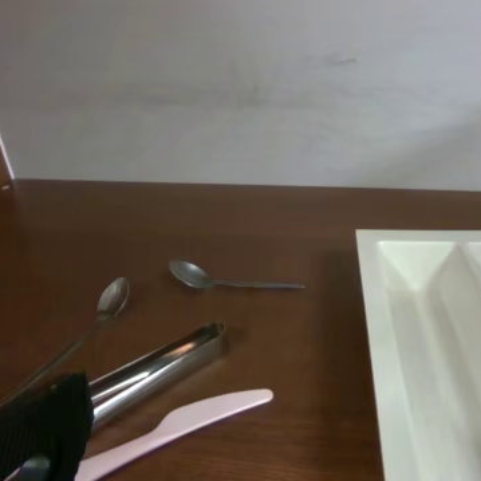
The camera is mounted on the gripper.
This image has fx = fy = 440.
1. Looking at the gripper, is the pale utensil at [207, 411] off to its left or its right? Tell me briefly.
Easy: left.
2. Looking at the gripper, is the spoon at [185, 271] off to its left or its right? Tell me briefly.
Easy: left.
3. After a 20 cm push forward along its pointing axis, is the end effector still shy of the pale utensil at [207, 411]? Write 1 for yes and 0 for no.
0
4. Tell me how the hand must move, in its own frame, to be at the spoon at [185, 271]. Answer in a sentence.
Shift 11.0 cm left, 14.0 cm down and 29.4 cm forward.
